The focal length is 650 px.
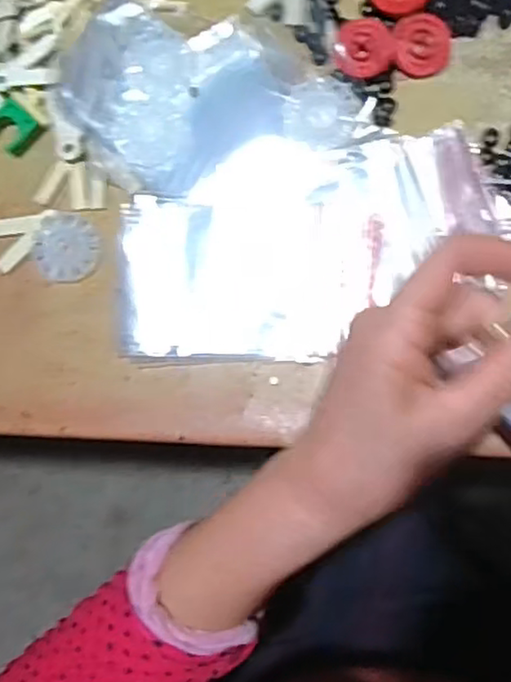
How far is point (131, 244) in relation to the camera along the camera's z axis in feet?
1.218

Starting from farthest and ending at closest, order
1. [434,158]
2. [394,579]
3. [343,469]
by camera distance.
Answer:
[394,579]
[434,158]
[343,469]

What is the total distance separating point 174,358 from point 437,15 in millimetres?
238

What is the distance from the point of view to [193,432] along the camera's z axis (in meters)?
0.355

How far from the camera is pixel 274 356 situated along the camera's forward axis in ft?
1.151

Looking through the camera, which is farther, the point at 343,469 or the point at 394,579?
the point at 394,579

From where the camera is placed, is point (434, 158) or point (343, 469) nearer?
point (343, 469)

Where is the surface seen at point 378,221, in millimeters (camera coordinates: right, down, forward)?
(66, -62, 339)

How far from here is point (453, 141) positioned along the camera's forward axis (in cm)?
33.9

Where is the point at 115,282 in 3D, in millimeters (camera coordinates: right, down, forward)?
(-76, -32, 371)

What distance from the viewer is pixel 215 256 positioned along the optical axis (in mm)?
363

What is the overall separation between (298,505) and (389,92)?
0.233m

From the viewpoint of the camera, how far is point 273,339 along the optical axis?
35.2cm

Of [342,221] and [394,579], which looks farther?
[394,579]

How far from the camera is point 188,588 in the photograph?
295 mm

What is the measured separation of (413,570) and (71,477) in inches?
33.91

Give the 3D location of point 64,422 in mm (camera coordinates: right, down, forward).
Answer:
(-104, 46, 370)

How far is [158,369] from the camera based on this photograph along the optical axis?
36.2cm

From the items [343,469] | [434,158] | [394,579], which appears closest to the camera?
[343,469]

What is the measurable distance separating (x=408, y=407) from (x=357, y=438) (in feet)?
0.077

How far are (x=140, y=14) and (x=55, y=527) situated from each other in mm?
985

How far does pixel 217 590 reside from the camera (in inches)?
11.39

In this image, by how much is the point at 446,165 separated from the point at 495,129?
0.035 metres
